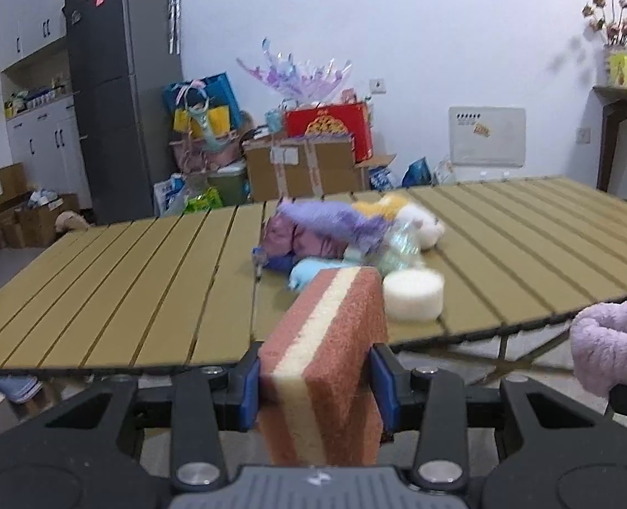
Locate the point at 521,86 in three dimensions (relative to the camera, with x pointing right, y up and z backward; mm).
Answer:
(1138, 923, -1940)

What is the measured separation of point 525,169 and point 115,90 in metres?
2.38

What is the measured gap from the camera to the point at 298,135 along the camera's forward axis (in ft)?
6.40

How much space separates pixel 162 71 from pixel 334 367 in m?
2.58

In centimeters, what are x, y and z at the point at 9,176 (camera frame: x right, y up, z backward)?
(-256.9, 65.3, -277.3)

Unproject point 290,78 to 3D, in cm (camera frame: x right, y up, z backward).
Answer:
(-12.9, 95.1, -210.0)

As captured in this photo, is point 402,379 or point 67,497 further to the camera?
point 402,379

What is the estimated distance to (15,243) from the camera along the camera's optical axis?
259.6 cm

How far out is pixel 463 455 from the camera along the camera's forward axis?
6.4cm

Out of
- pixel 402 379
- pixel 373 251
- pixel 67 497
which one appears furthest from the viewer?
pixel 373 251

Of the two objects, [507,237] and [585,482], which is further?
[507,237]

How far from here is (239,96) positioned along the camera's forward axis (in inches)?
92.78

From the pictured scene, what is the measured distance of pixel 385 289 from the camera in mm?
393

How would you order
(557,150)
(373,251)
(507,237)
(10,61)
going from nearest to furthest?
(373,251) < (507,237) < (557,150) < (10,61)

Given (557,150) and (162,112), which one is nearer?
(557,150)

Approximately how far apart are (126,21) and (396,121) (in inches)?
64.56

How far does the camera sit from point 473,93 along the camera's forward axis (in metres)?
2.04

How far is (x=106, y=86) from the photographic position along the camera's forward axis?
2.05 meters

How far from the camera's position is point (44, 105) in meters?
2.54

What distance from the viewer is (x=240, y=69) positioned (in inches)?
91.13

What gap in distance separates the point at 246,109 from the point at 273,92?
20.5cm

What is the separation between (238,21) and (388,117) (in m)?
1.10

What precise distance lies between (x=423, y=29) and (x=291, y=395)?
2.34 meters
